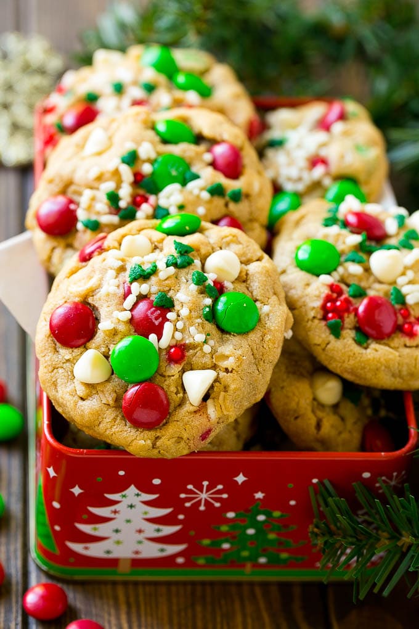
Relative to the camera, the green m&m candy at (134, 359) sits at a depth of 34.1 centimeters.
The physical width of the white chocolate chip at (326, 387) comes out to 1.0 centimeters.
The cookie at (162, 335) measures 7.3 centimeters across.
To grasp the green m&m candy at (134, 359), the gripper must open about 1.3 centimeters.
